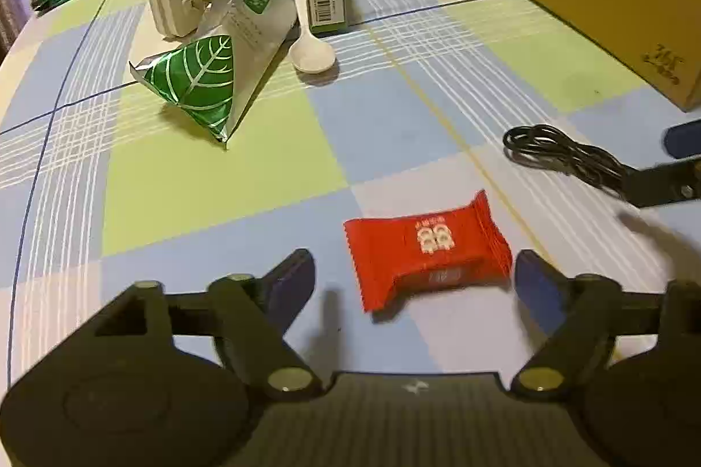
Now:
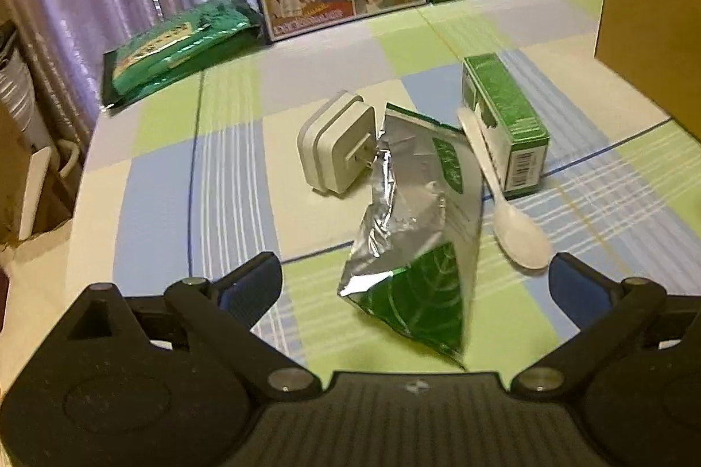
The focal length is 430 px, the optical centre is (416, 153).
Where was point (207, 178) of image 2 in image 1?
[91, 43]
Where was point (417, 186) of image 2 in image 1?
[221, 8]
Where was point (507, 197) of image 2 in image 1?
[315, 33]
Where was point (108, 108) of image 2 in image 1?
[37, 10]
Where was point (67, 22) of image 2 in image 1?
out of view
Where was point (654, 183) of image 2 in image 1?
[475, 30]
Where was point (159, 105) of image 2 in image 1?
[75, 5]
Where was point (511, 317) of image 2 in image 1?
[283, 114]
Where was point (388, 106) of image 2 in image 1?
out of view
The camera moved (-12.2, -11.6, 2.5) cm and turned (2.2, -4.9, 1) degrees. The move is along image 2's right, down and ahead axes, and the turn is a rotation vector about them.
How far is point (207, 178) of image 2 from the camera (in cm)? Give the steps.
Match in image 1: (91, 43)
Lens distortion: too large to triangulate
Depth ~ 34.1 cm
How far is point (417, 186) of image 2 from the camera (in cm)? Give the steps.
Match in image 1: (221, 8)
Lens distortion: too large to triangulate
Depth ~ 27.3 cm
